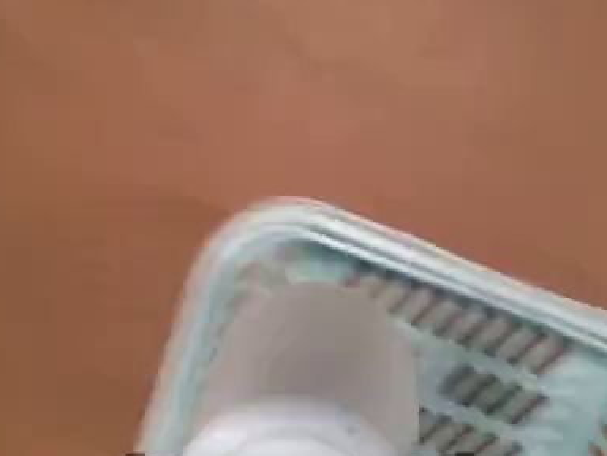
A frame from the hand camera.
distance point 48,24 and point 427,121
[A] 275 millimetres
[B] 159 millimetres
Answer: A
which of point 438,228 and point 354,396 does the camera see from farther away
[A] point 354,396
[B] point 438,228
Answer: B
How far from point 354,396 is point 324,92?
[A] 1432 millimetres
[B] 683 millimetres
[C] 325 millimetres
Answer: C
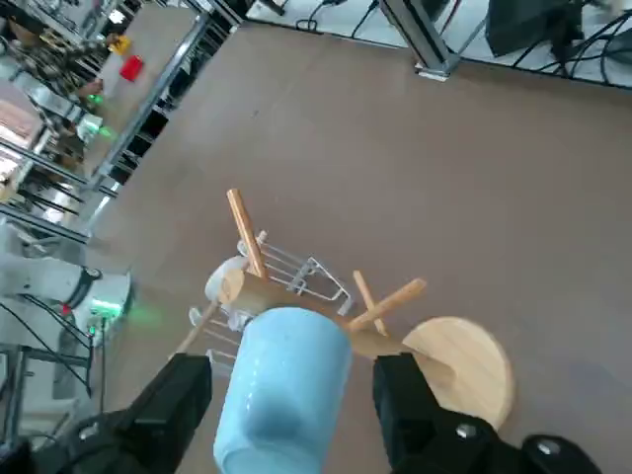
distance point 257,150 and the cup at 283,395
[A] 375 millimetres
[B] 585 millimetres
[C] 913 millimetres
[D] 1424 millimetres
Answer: C
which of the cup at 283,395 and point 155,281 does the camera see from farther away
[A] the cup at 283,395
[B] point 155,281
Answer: B
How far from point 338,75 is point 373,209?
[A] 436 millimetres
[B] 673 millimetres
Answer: A
